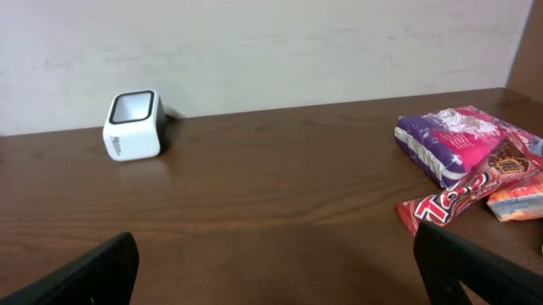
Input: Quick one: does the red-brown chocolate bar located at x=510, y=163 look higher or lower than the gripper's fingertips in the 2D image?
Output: higher
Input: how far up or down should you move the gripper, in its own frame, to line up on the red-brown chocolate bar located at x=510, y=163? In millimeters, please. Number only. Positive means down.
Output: +65
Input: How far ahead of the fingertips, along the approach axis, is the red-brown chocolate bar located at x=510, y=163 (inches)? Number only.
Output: 8
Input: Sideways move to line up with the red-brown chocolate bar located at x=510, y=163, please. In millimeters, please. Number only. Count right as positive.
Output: +262
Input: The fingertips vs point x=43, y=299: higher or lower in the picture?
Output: higher
